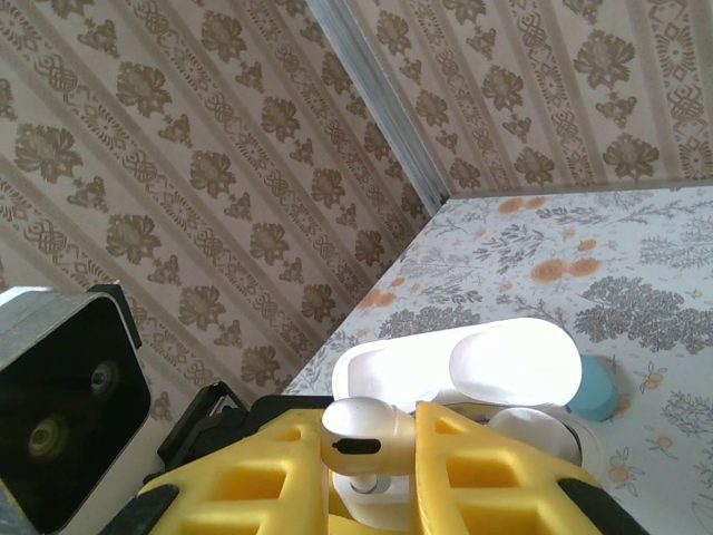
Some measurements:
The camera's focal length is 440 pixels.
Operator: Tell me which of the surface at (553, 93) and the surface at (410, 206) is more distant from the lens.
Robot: The surface at (410, 206) is further away.
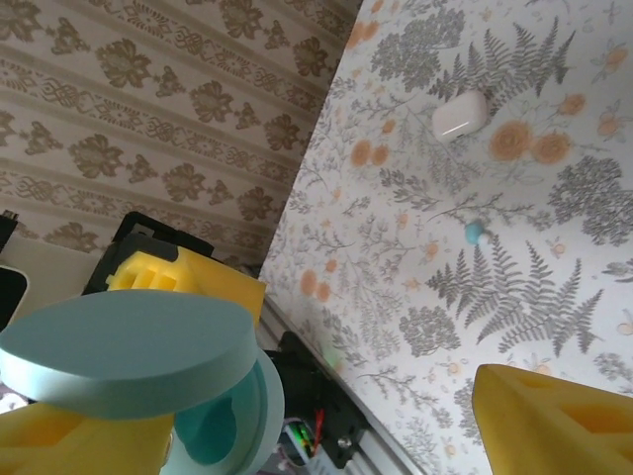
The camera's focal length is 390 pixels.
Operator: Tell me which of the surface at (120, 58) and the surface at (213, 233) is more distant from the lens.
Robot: The surface at (213, 233) is further away.
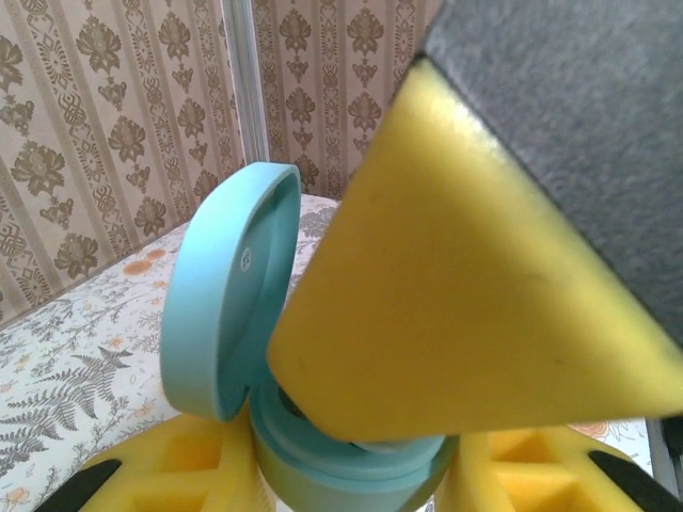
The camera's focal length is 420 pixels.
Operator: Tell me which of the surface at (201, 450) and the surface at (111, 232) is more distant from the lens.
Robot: The surface at (111, 232) is further away.
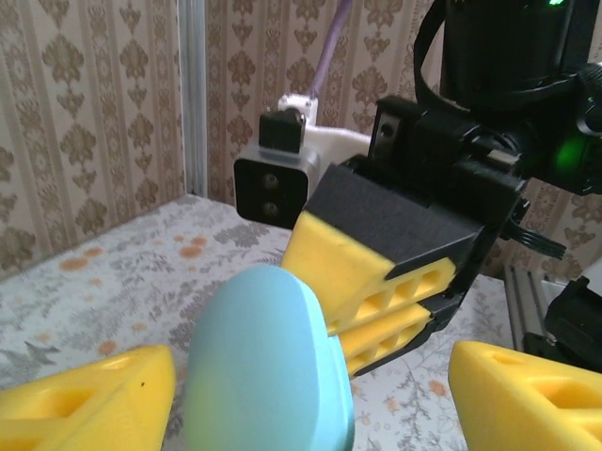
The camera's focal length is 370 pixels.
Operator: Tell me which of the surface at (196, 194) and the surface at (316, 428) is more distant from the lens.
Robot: The surface at (196, 194) is further away.
